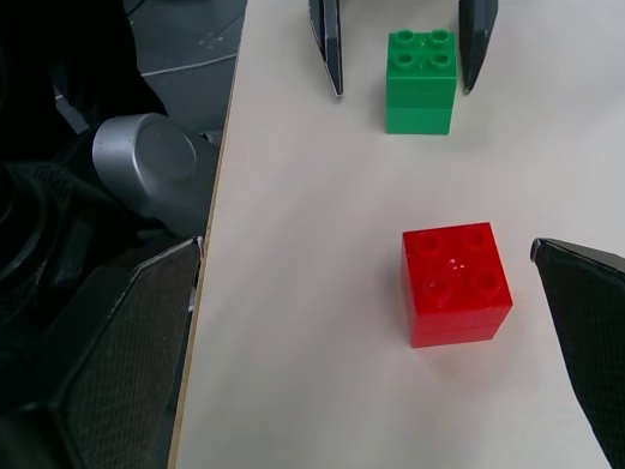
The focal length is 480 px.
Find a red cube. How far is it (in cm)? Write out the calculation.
Position in the image: (455, 282)
Edge pixels: (406, 290), (506, 279)
Size in the image = sqrt((506 - 406)^2 + (290 - 279)^2) = 101 px
True size: about 3.1 cm
Depth = focal length * true size / size in the image = 480 * 3.1 / 101 = 14.7 cm
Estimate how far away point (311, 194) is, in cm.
21.9
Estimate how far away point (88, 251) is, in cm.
29.6
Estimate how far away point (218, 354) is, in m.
0.179
